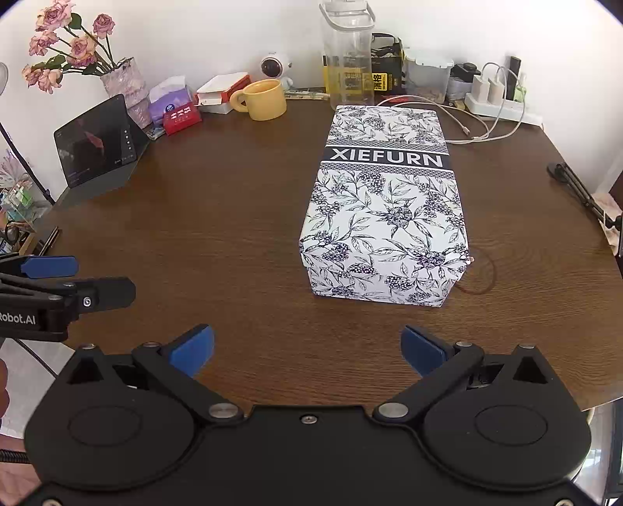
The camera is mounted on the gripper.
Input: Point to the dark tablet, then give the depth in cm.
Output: 97,140, 59.2 centimetres
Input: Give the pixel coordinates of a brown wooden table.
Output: 233,233
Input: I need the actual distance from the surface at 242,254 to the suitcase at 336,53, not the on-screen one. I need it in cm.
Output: The camera can't see the suitcase from here.
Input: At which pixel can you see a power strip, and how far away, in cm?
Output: 506,110, 51.0 centimetres
